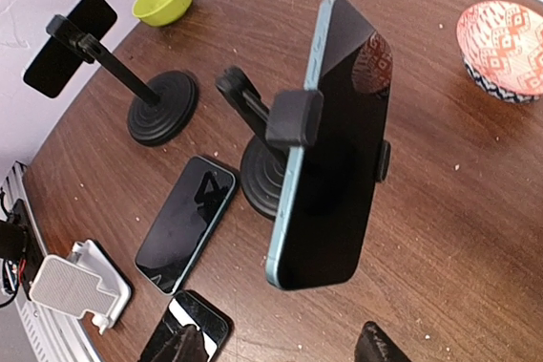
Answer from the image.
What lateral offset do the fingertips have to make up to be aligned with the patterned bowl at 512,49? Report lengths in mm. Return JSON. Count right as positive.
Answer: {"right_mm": 254}
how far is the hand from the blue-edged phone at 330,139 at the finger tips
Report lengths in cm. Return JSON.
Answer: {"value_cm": 8.9}
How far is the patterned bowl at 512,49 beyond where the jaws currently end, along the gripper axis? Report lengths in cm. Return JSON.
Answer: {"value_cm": 23.2}
